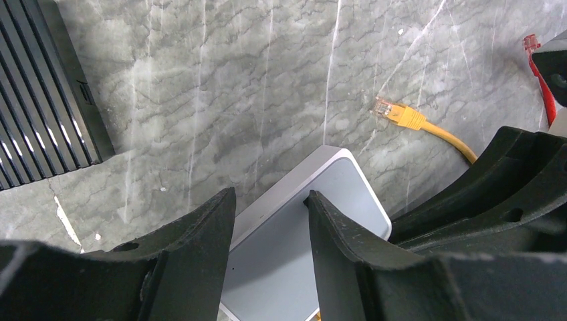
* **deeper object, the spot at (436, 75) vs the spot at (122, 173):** The spot at (436, 75)
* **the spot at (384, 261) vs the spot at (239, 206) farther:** The spot at (239, 206)
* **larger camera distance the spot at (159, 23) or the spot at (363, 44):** The spot at (363, 44)
